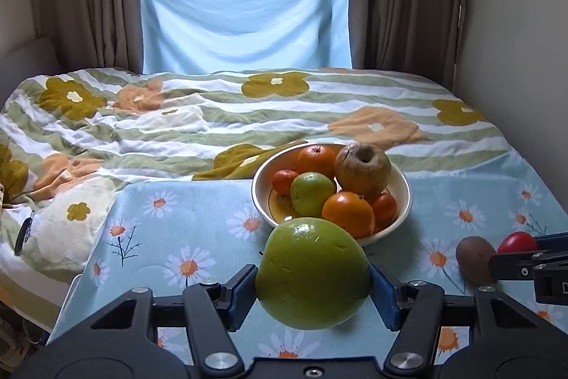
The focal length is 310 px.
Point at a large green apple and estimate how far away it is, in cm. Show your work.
Location: (313, 278)
Edges: (261, 259), (369, 292)
Apparent size = sqrt((369 - 261)^2 + (292 - 259)^2) = 113 px
Real size: about 4.8 cm
Depth = focal length * real size / apparent size = 310 * 4.8 / 113 = 13.2 cm
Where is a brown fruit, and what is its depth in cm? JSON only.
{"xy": [474, 252], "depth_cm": 30.8}
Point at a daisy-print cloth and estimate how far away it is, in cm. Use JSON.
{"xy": [212, 233], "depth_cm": 36.8}
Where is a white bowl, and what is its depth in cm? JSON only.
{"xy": [282, 160], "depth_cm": 43.7}
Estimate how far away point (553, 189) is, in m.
0.847
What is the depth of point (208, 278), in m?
0.318
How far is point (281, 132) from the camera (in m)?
0.911
